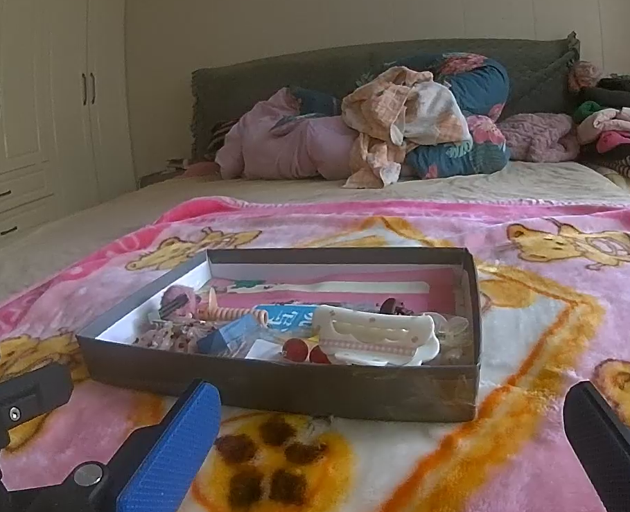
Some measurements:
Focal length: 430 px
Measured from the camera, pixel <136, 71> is 9 feet away.
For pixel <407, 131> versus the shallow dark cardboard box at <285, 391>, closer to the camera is the shallow dark cardboard box at <285, 391>.
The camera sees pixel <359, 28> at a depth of 7 feet.
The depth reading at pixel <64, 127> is 8 feet.
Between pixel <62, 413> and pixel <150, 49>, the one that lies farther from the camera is pixel <150, 49>.
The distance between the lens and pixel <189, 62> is 8 feet.
